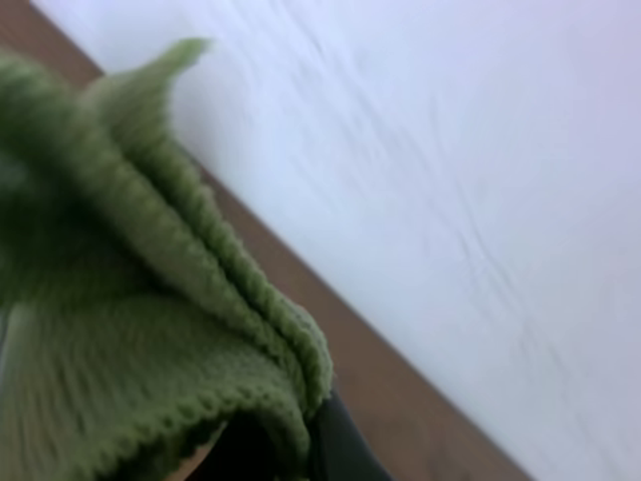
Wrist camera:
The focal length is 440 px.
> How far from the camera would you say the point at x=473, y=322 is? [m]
Approx. 0.499 metres
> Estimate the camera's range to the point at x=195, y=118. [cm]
Approx. 37.3 centimetres
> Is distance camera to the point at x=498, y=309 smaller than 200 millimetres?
No
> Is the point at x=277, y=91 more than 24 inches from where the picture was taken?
No
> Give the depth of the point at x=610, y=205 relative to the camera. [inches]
Approx. 14.2 inches
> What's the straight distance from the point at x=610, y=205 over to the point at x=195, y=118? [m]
Approx. 0.350 metres
